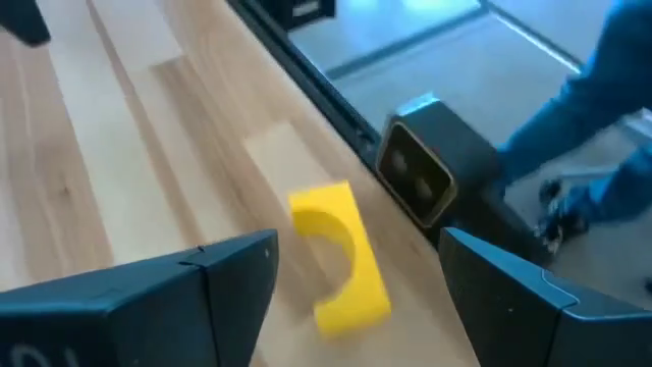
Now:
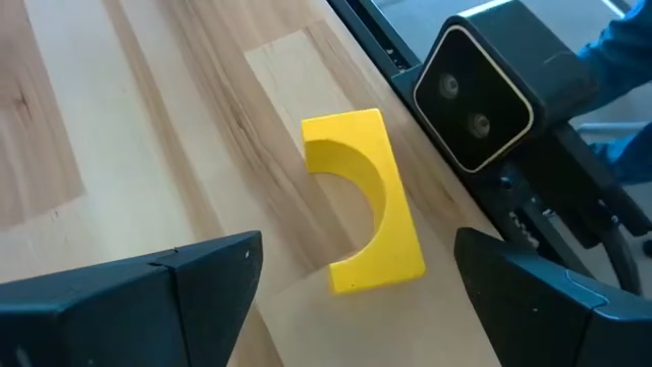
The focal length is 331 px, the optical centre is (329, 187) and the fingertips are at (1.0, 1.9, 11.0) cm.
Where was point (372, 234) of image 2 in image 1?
[348, 280]
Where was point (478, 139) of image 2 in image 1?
[425, 201]
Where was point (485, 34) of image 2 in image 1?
[416, 128]
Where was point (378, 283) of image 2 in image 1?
[354, 321]
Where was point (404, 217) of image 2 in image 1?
[371, 265]
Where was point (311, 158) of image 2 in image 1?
[297, 223]
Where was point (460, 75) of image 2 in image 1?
[406, 154]
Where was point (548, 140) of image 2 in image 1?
[475, 200]
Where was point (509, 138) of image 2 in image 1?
[446, 201]
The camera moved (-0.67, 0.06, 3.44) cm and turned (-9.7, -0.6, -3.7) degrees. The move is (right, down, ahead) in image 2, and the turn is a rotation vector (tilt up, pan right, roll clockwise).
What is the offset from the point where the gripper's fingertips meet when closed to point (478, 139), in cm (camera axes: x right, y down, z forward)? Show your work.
In image 1: (425, 201)
Lens distortion: small
Corrected for the turn = (425, 201) rotated by (9.7, 0.6, 3.7) degrees = (430, 151)
Disparity in x = 430 - 478 = -48 px
Pixels from centre = 430 - 329 = 101 px
Depth = (focal length * move right - pixels from centre * move ahead) / disparity = (331 * (-0.67) - 101 * 3.44) / (-48) = (-221.77 - 347.44) / (-48) = -569.21 / (-48) = 11.9 cm
Right of the camera = (x - centre x) * depth / focal length = (478 - 329) * 11.9 / 331 = 5.4 cm
Down from the camera = (y - centre y) * depth / focal length = (139 - 187) * 11.9 / 331 = -1.7 cm
Offset = (right, down, depth) - fingertips = (5.4, -1.7, 11.9) - (1.0, 1.9, 11.0) = (4.4, -3.6, 0.9) cm
Is that point where the fingertips would close? no
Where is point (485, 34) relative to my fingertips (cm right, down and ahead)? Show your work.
In image 1: (416, 128)
Lens distortion: small
Corrected for the turn = (416, 128) rotated by (9.7, 0.6, 3.7) degrees = (429, 74)
Disparity in x = 429 - 485 = -56 px
Pixels from centre = 429 - 329 = 100 px
Depth = (focal length * move right - pixels from centre * move ahead) / disparity = (331 * (-0.67) - 100 * 3.44) / (-56) = (-221.77 - 344) / (-56) = -565.77 / (-56) = 10.1 cm
Right of the camera = (x - centre x) * depth / focal length = (485 - 329) * 10.1 / 331 = 4.8 cm
Down from the camera = (y - centre y) * depth / focal length = (34 - 187) * 10.1 / 331 = -4.7 cm
Offset = (right, down, depth) - fingertips = (4.8, -4.7, 10.1) - (1.0, 1.9, 11.0) = (3.8, -6.6, -0.9) cm
Is that point where the fingertips would close? no
